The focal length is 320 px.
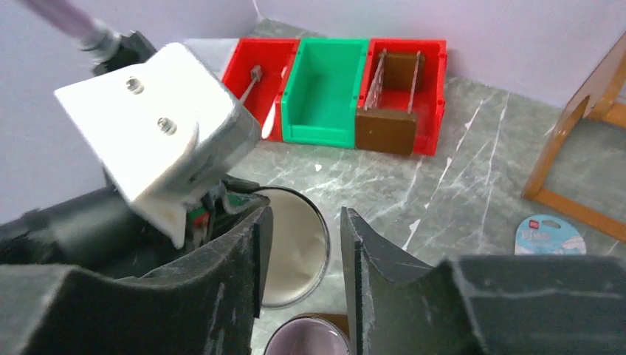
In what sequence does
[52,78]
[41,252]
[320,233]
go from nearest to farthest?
[41,252] < [320,233] < [52,78]

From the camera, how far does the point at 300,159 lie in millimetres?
544

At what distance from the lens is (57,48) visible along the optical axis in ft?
1.499

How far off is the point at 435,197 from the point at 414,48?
0.238m

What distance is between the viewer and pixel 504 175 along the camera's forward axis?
1.536 ft

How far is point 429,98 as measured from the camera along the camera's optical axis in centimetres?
52.7

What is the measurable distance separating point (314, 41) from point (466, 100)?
27.8 centimetres

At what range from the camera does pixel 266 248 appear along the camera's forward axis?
5.60 inches

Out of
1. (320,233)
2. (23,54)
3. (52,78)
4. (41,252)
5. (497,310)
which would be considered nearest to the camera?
(497,310)

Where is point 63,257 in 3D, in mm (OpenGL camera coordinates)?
(-108, -35, -134)

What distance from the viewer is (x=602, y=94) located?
1.028ft

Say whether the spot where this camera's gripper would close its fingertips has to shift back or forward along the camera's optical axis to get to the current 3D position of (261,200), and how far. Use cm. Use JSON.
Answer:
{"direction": "forward", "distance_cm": 9.2}

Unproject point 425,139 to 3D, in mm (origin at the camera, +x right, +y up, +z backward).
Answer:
(156, 53, -469)

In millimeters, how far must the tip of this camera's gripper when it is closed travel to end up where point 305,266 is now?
112

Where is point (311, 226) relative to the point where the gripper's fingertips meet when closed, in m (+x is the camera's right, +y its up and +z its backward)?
(0.000, -0.020, -0.097)

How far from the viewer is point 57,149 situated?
510 mm

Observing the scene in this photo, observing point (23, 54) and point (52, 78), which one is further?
point (52, 78)

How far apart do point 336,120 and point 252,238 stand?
0.469m

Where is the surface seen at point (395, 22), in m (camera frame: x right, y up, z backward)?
(0.134, 0.268, -0.559)

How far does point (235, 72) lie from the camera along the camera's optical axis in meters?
0.572

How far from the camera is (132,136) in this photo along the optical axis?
0.323 feet

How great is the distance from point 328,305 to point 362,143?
225mm

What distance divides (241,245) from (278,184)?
434 millimetres

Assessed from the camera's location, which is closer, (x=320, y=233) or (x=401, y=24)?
(x=320, y=233)

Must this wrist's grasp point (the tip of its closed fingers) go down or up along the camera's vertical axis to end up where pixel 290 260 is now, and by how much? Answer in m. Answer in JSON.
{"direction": "down", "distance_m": 0.048}

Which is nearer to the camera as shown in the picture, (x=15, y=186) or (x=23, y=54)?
(x=23, y=54)

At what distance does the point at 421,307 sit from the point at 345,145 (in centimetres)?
46.5
